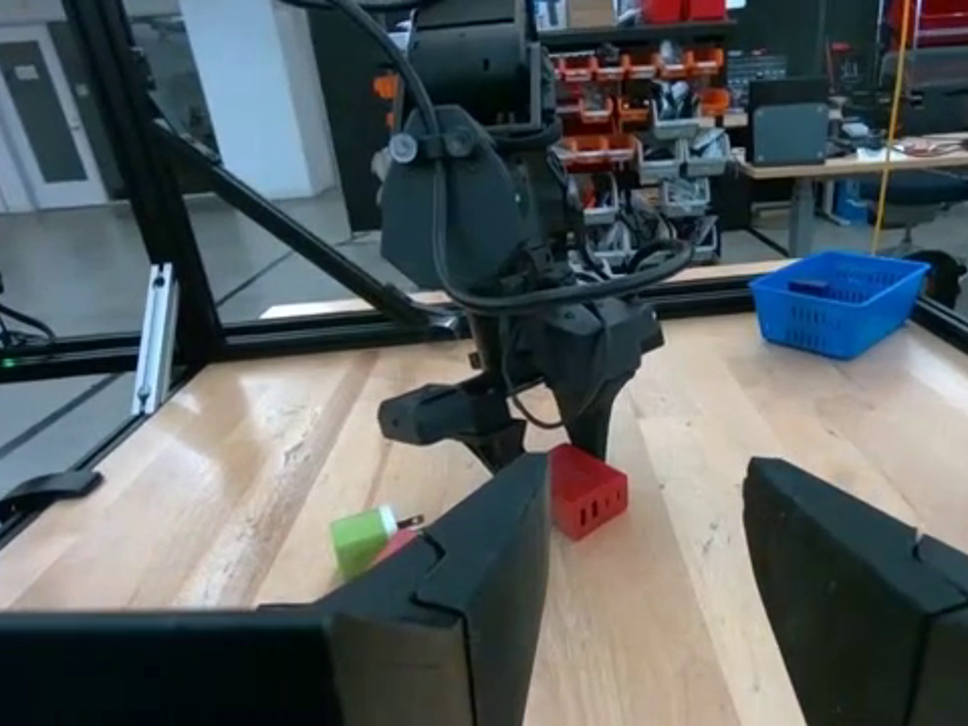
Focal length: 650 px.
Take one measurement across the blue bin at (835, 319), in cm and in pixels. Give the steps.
True size ≈ 14.6 cm
Edge pixels: (755, 294), (907, 313)
Size in pixels = sqrt((907 - 755)^2 + (313 - 294)^2) = 153 px
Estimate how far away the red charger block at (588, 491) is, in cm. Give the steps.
True size ≈ 4.7 cm
Edge pixels: (586, 453), (592, 531)
Size in pixels = sqrt((592 - 586)^2 + (531 - 453)^2) = 78 px
Distance from the camera = focal length * true size / size in pixels = 650 * 4.7 / 78 = 39.2 cm
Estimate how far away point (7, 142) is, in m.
4.397
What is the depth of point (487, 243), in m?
0.291
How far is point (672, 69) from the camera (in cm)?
207.0
